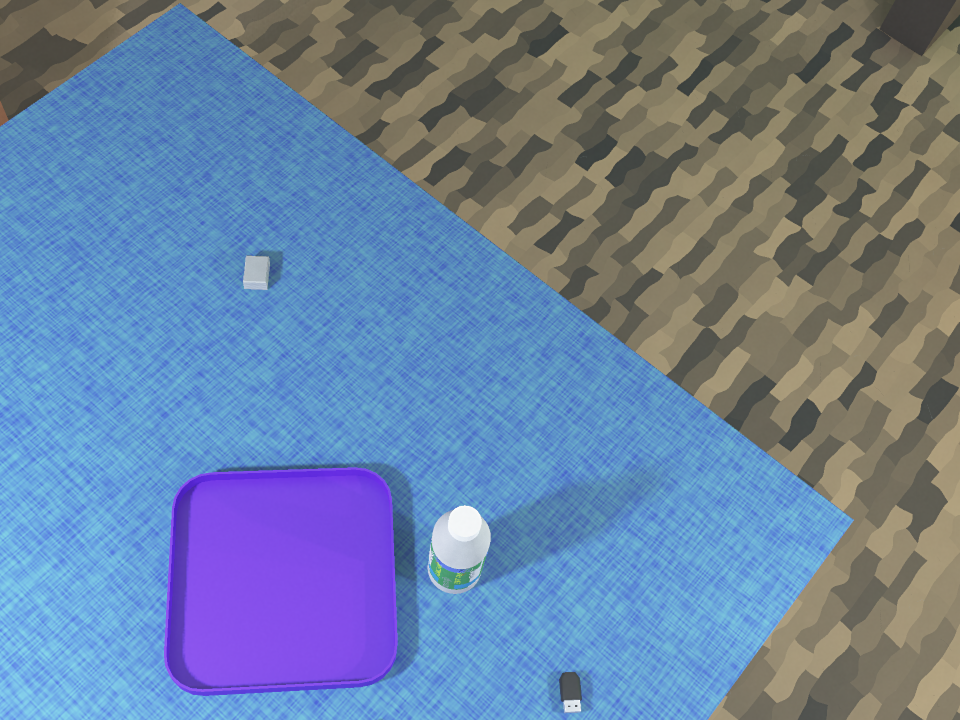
| closest to lens, the block at pixel (256, 272) or the bottle at pixel (458, 550) | the bottle |
| lens-to-plug at pixel (570, 692) distance | 1.100 m |
| sensor-to-tray at pixel (281, 582) distance | 1.133 m |
| less depth (the point at (305, 496) vs the point at (574, 232)) | the point at (305, 496) |
| the point at (353, 618) z-depth | 1.123 m |
| the point at (489, 535) depth (from camera) | 1.073 m |
| viewer distance to the point at (229, 642) | 1.101 m |
| estimated depth of the point at (751, 174) | 2.513 m |
